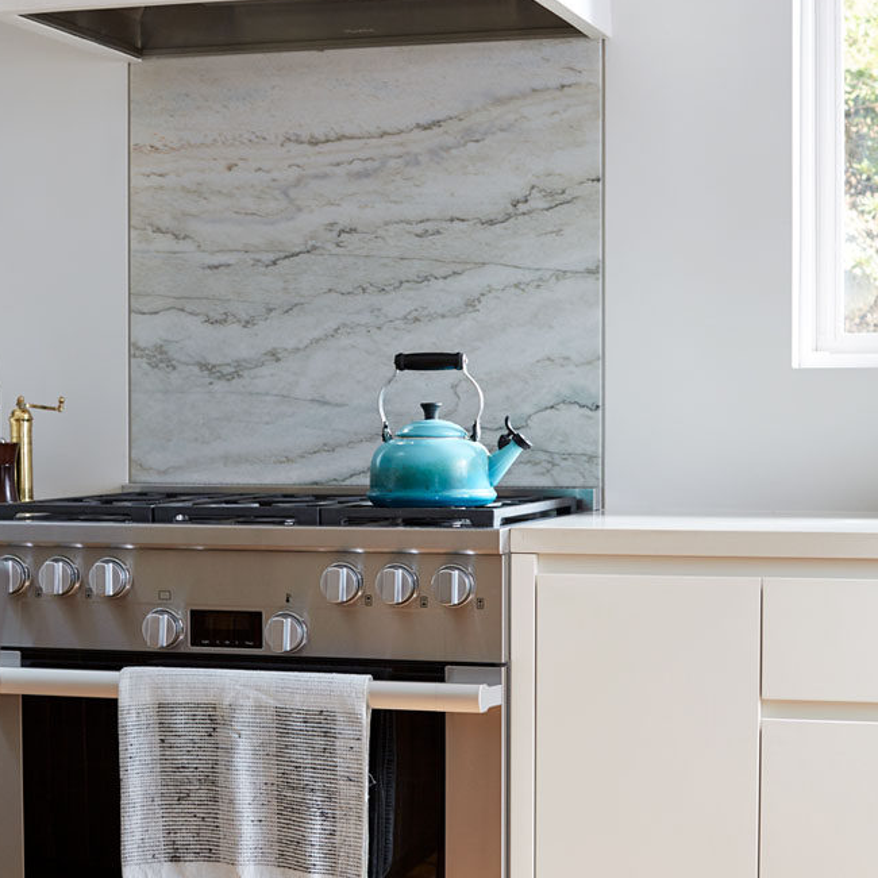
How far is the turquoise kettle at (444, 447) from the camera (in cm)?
275.6
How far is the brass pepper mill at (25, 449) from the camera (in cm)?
326.0
